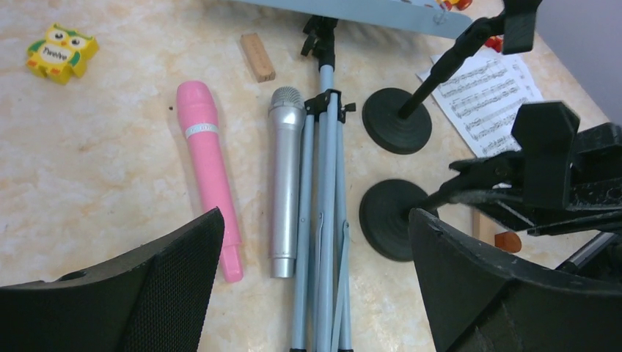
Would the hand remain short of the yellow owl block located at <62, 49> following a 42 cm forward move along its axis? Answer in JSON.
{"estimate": false}
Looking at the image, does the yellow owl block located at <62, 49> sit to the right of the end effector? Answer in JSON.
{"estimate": false}
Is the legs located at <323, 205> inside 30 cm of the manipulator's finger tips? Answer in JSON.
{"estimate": true}
